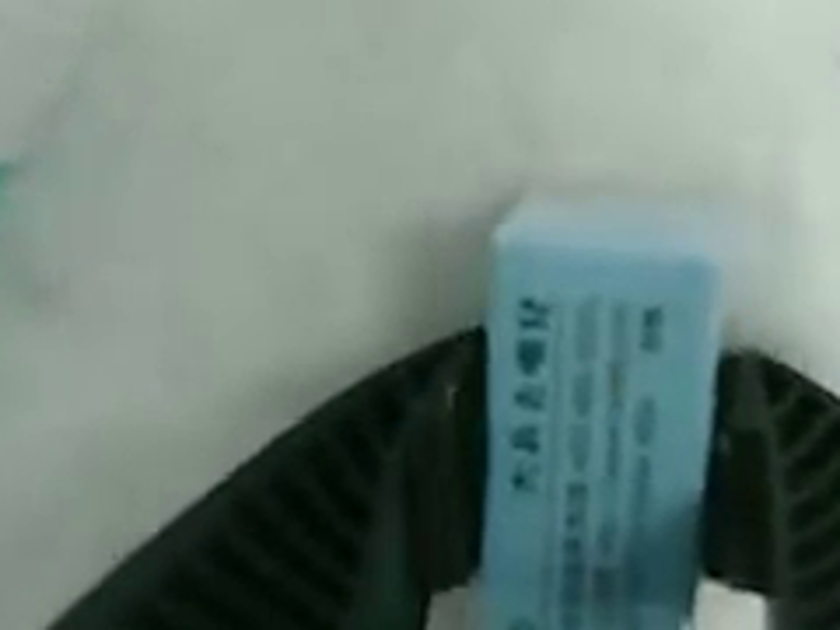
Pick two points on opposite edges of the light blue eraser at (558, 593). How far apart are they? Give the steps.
Real size ≈ 1.6 cm
Opposite edges: (483, 590), (693, 601)
Size in the image = √((693 − 483)² + (601 − 590)²) = 210 px
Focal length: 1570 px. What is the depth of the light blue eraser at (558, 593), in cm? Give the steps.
Depth = focal length × real size ÷ size in the image = 1570 × 1.6 ÷ 210 = 12.0 cm
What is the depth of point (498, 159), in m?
0.12
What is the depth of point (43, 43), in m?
0.11
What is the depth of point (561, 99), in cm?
11.7
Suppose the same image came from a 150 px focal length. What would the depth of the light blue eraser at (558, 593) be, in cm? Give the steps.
Depth = focal length × real size ÷ size in the image = 150 × 1.6 ÷ 210 = 1.1 cm
